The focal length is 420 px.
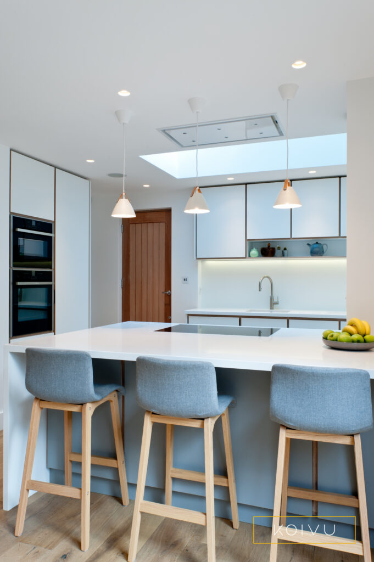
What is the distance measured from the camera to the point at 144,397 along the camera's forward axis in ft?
6.31

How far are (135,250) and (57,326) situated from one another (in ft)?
5.88

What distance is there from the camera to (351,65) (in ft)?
7.78

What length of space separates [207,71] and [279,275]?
10.7 ft

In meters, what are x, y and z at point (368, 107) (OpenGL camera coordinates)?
(1.11, 1.06, -2.56)

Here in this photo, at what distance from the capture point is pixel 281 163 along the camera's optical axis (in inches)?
176

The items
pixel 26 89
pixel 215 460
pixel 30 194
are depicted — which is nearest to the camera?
pixel 215 460

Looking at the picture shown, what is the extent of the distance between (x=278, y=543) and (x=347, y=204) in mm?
1931

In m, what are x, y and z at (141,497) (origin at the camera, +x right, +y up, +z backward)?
(-0.21, -0.99, -1.92)

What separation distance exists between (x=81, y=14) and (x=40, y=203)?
8.38ft

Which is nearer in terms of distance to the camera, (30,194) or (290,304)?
(30,194)

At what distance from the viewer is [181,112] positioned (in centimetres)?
305

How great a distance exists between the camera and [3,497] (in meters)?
2.37

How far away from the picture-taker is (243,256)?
5137mm

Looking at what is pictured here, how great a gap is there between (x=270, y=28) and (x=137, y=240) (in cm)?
409

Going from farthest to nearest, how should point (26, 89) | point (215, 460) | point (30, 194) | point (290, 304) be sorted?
point (290, 304), point (30, 194), point (26, 89), point (215, 460)

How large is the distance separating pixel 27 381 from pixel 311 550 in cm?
164

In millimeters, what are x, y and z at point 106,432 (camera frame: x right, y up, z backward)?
(-493, -924, -2559)

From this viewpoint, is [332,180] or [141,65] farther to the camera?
[332,180]

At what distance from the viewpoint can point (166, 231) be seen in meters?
5.76

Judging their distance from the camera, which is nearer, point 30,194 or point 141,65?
point 141,65

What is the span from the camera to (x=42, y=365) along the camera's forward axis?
213 cm

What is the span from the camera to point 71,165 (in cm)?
445
